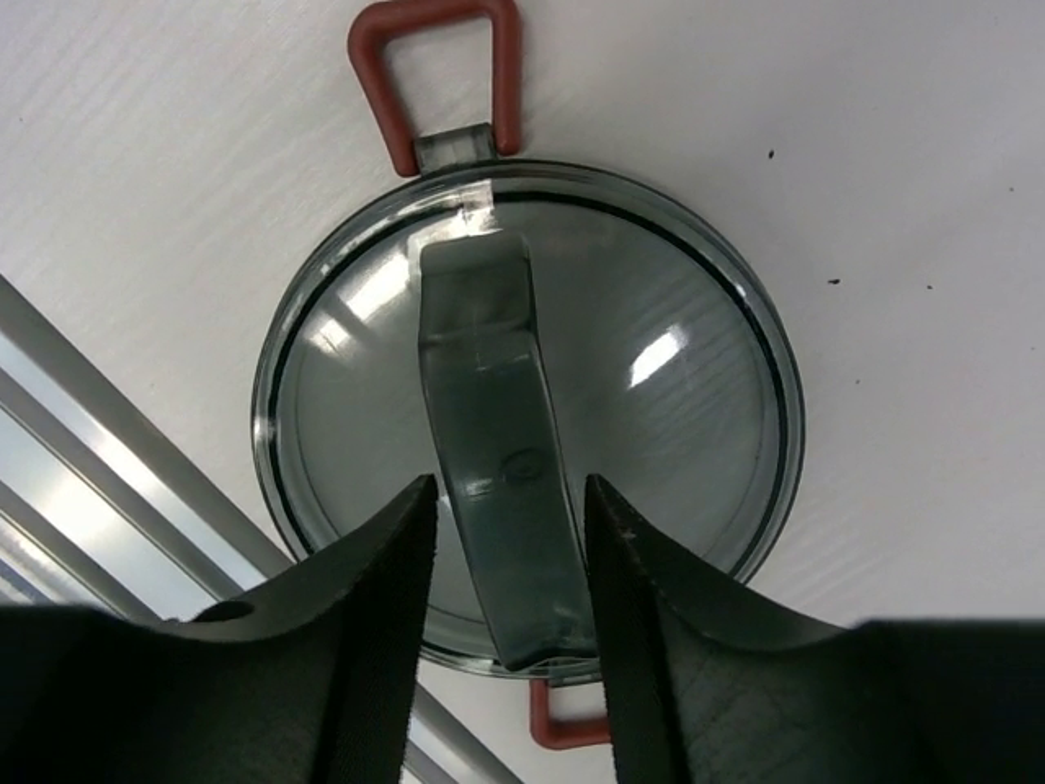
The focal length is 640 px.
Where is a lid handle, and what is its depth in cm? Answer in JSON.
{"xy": [492, 415], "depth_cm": 12.7}
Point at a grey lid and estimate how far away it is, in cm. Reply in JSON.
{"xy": [670, 366], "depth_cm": 16.6}
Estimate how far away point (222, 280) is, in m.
0.167
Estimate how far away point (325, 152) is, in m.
0.155
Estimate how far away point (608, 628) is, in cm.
10.3
